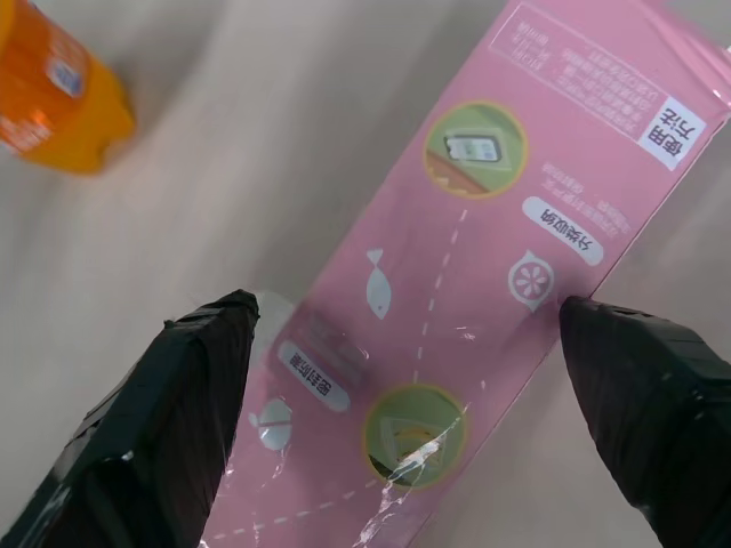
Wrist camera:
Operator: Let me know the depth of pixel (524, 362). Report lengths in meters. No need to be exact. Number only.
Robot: 0.10
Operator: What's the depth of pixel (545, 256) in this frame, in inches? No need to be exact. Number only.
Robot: 4
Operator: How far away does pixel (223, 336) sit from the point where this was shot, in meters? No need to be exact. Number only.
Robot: 0.08
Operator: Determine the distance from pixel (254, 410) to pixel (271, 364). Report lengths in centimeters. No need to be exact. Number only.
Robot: 1
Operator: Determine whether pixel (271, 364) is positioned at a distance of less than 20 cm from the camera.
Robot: Yes.
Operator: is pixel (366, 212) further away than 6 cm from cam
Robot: Yes.
